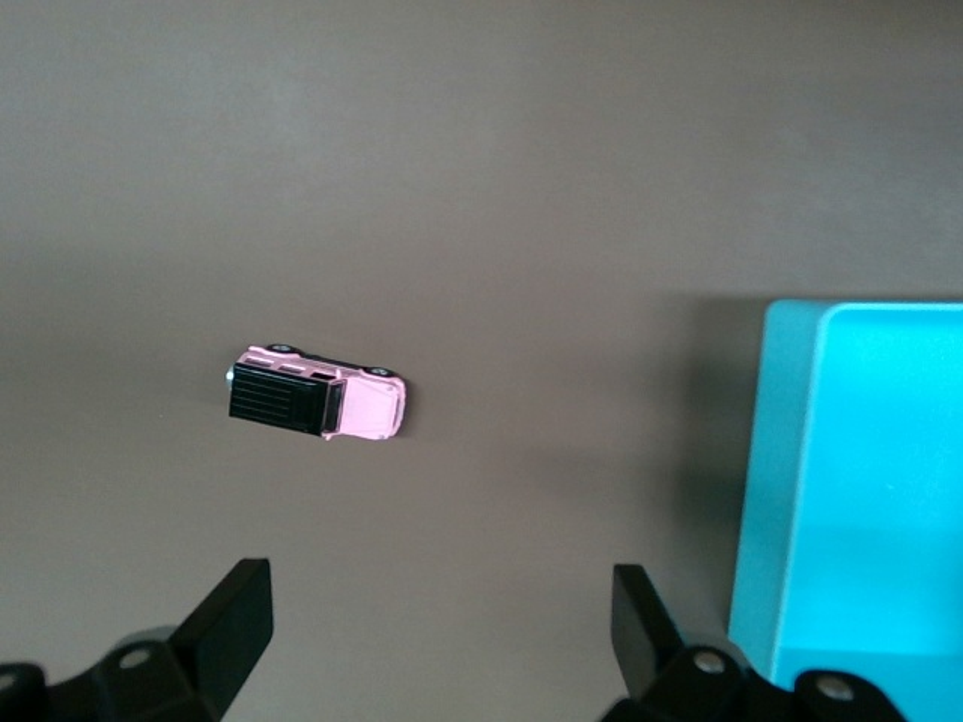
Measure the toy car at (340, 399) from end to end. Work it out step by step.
Physical size: about 12.5 cm
Opposite edges: (228, 373), (402, 414)
Apparent size = sqrt((402 - 228)^2 + (414 - 373)^2) = 179 px
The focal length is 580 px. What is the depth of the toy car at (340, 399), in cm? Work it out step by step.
Depth = focal length * physical size / apparent size = 580 * 12.5 / 179 = 40.5 cm
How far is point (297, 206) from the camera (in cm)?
43.8
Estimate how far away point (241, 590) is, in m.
0.13
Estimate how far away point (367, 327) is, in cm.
45.6
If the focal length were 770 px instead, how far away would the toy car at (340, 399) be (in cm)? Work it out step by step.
Depth = focal length * physical size / apparent size = 770 * 12.5 / 179 = 53.8 cm
